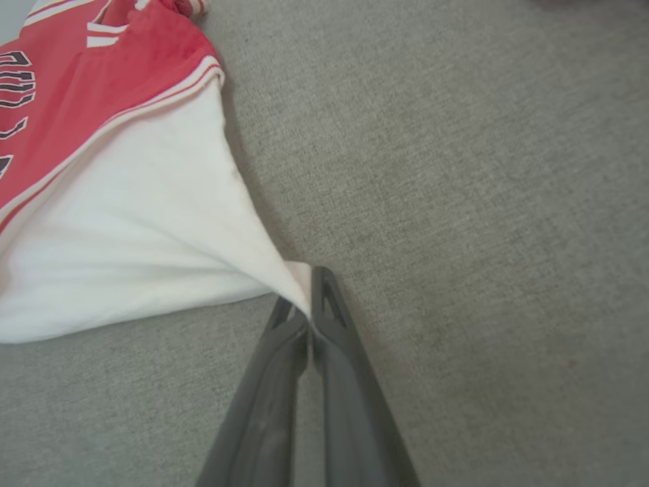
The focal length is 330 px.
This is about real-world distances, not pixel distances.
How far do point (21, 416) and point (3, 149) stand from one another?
13.1cm

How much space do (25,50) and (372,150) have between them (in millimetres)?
212

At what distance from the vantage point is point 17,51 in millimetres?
187

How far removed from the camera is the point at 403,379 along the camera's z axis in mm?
90

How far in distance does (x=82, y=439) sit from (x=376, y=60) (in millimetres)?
178

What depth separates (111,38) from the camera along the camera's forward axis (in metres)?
0.167

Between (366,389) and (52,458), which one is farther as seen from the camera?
(52,458)

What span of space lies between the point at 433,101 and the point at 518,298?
7.0 centimetres

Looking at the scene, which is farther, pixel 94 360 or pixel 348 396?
pixel 94 360

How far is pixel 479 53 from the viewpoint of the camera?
117 mm

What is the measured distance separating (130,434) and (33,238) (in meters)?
0.098

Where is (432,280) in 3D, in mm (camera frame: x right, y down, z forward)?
(31, 11, 95)

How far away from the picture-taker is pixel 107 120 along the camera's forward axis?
0.147 m

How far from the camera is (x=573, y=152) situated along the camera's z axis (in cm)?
9.5

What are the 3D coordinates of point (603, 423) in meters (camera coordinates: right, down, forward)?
(0.068, 0.044, 0.076)

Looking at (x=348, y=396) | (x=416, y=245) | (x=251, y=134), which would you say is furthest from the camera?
(x=251, y=134)

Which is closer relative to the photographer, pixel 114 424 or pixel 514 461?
pixel 514 461

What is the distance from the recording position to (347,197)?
11.3 centimetres

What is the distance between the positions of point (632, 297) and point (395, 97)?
3.63 inches

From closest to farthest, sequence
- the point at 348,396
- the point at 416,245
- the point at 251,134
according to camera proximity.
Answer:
the point at 348,396 → the point at 416,245 → the point at 251,134

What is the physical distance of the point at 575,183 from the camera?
92mm

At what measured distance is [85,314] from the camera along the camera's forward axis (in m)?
0.128

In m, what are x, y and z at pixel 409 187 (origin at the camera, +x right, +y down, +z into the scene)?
(0.027, -0.018, 0.107)
